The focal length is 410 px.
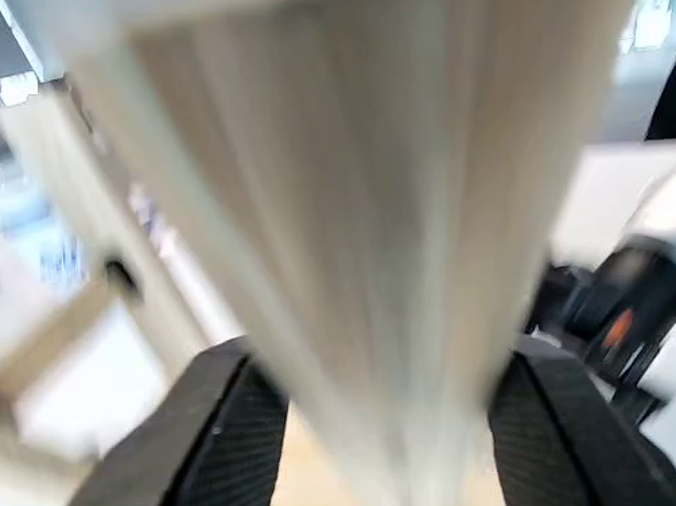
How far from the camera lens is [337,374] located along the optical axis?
6.9 cm

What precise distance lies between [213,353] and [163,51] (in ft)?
0.154

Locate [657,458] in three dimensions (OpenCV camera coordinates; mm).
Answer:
(44, 28, 49)

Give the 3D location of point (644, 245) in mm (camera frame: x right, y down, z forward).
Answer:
(166, -5, 209)

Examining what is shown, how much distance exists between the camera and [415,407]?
0.239ft

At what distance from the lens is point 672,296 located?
0.197m

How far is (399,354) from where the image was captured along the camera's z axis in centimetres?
6.4

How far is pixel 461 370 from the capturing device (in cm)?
6.8

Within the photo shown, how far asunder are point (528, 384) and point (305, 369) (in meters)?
0.038

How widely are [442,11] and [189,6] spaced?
0.086 feet

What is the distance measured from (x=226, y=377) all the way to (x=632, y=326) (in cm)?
21.3

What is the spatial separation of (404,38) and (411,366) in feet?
0.152

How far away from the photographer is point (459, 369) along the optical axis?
6.7 cm

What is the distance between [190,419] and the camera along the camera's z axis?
0.194 feet

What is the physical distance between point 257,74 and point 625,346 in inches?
8.76

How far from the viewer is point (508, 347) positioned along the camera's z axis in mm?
67

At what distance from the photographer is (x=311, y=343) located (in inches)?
2.59

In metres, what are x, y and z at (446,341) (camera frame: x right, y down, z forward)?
(0.017, 0.014, 0.063)
